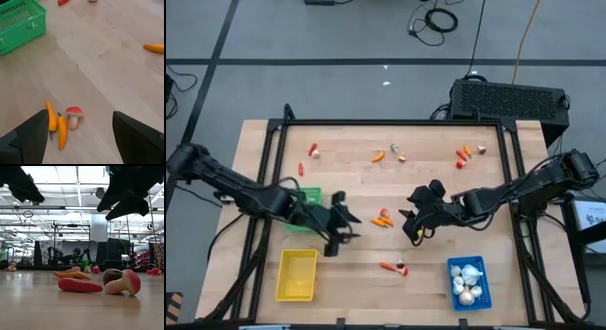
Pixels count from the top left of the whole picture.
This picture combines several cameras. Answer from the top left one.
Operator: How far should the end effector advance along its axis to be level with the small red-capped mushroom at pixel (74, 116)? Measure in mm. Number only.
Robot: 124
